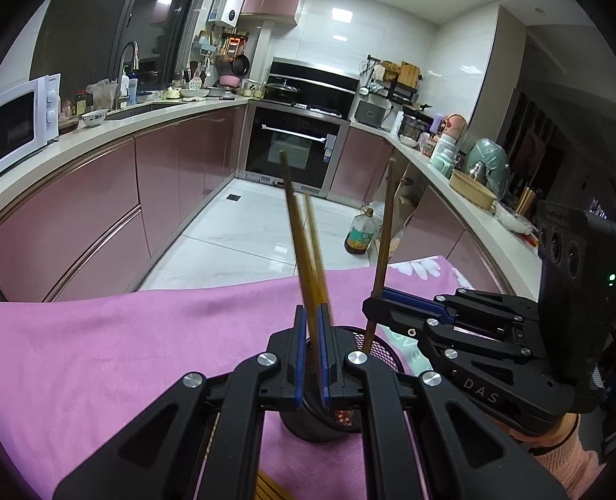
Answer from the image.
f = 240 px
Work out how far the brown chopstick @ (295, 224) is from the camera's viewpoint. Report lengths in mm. About 161 millimetres from the camera.
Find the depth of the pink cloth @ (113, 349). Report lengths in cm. Maybe 17.3 centimetres.
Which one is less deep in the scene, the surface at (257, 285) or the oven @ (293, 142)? Going with the surface at (257, 285).
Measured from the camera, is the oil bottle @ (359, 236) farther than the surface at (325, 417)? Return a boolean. True
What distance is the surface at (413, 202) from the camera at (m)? It's roughly 1.317 metres from the lens.
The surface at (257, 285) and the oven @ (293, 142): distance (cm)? Roughly 185.9 centimetres in a straight line.
